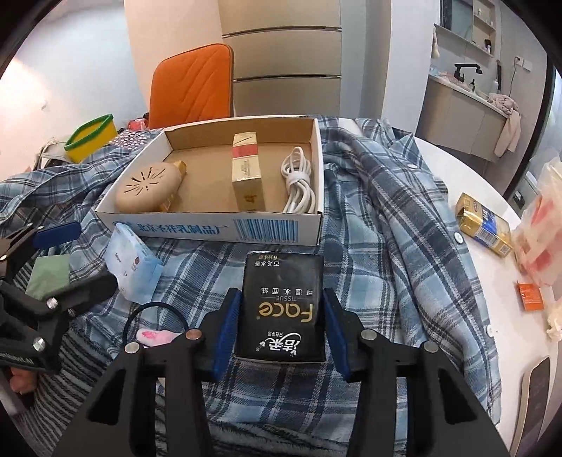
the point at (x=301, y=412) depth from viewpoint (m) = 0.096
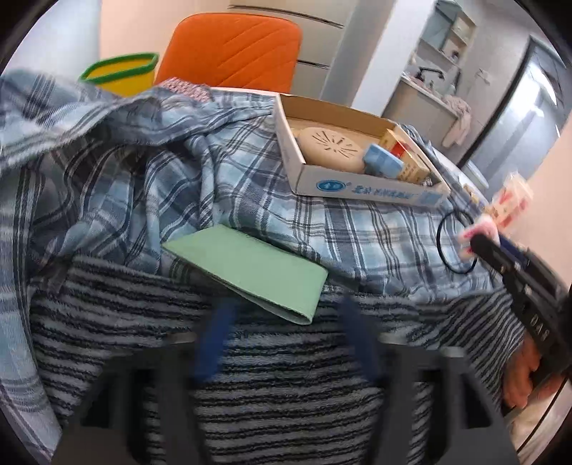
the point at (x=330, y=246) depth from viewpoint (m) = 0.194
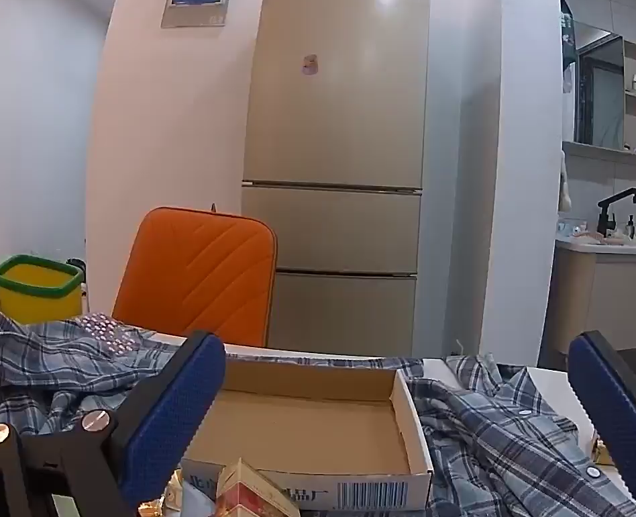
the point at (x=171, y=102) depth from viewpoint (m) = 1.642
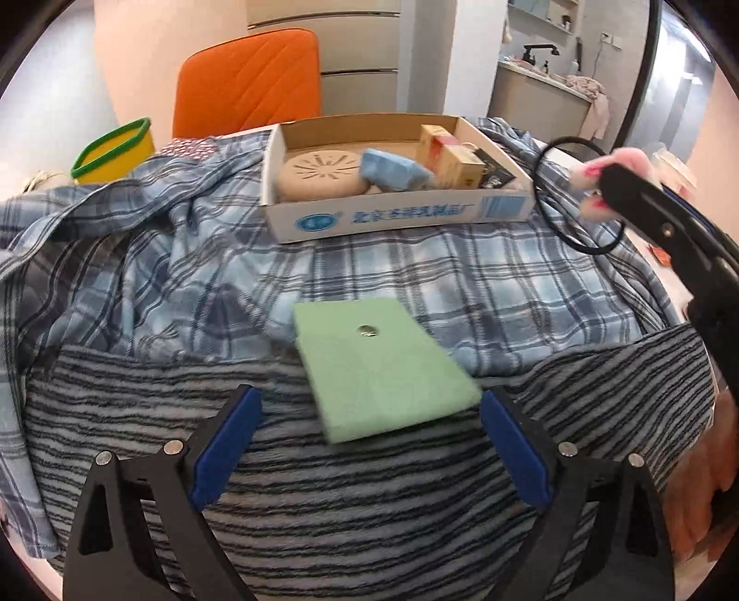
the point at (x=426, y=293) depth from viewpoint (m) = 0.192
